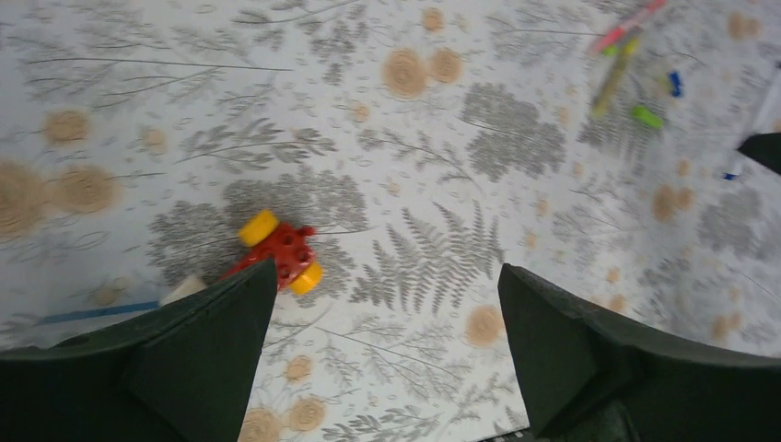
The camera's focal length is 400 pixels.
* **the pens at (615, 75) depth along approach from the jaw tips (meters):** 0.31
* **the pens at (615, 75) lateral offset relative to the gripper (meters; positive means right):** +0.24
